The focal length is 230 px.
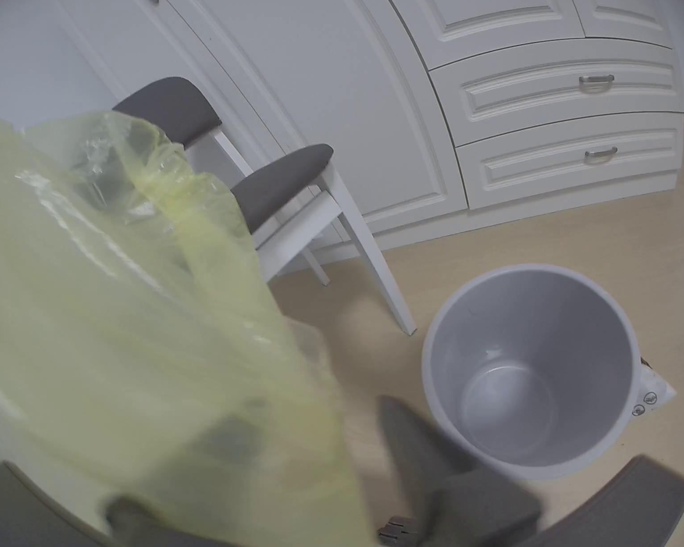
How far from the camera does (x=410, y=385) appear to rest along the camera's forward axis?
444 mm

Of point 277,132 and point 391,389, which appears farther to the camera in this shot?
point 277,132

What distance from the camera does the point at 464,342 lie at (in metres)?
0.304

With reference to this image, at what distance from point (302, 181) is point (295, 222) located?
5.9 centimetres

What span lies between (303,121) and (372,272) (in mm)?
412

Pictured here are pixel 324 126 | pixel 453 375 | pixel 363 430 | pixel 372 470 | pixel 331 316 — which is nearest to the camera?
pixel 453 375

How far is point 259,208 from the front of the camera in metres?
0.235

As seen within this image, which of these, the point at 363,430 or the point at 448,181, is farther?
the point at 448,181

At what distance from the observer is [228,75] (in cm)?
42.5

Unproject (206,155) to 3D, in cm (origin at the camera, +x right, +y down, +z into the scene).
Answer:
(-41.3, -37.4, 60.2)

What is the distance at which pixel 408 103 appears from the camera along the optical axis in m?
0.438

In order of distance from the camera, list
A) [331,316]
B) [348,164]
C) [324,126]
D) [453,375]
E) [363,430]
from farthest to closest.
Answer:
[331,316] → [348,164] → [324,126] → [363,430] → [453,375]

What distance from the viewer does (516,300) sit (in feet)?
0.896

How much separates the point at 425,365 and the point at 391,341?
31.7 centimetres

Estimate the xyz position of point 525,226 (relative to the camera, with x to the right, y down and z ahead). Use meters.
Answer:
(0.522, -0.136, 0.563)

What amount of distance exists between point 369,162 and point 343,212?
316 millimetres

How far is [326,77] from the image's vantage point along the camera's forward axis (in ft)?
1.387

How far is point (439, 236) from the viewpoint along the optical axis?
2.293 ft

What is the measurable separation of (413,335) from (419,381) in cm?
11.3

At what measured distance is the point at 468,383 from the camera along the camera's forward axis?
37.0 cm

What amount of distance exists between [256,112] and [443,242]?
2.095 ft

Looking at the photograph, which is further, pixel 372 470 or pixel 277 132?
pixel 277 132

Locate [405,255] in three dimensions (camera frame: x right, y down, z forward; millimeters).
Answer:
(200, -56, 722)
